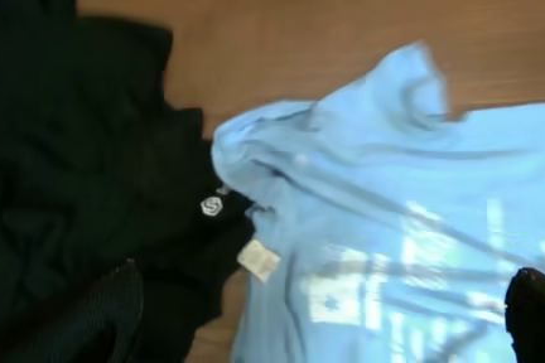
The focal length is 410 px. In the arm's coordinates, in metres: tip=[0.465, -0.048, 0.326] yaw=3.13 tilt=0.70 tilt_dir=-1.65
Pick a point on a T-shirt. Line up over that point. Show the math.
T-shirt: at (416, 203)
Spot straight below the gripper: (305, 247)
Error right in the picture ≈ 0.114 m
Error up in the picture ≈ 0.044 m
Picture right, in the arm's axes = (cos(yaw), sin(yaw)) = (cos(3.13), sin(3.13)) = (-1.000, 0.012)
Picture up, in the arm's axes = (-sin(yaw), cos(yaw)) = (-0.012, -1.000)
Move = error right × picture right + error up × picture up = 0.114 × (-1.000, 0.012) + 0.044 × (-0.012, -1.000) = (-0.115, -0.043) m
Target = tip + move = (0.465, -0.048) + (-0.115, -0.043) = (0.350, -0.091) m
Distance to move = √((-0.115)² + (-0.043)²) = 0.123 m
Lined up before moving (within 0.02 m)? 0.123 ≥ 0.02, so no
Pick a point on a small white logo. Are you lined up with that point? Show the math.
Small white logo: at (212, 204)
Spot straight below the gripper: (305, 247)
Error right in the picture ≈ -0.086 m
Error up in the picture ≈ 0.038 m
Picture right, in the arm's axes = (cos(yaw), sin(yaw)) = (cos(3.13), sin(3.13)) = (-1.000, 0.012)
Picture up, in the arm's axes = (-sin(yaw), cos(yaw)) = (-0.012, -1.000)
Move = error right × picture right + error up × picture up = -0.086 × (-1.000, 0.012) + 0.038 × (-0.012, -1.000) = (0.086, -0.039) m
Target = tip + move = (0.465, -0.048) + (0.086, -0.039) = (0.551, -0.087) m
Distance to move = √(0.086² + (-0.039)²) = 0.094 m
Lined up (within 0.02 m)? 0.094 ≥ 0.02, so no
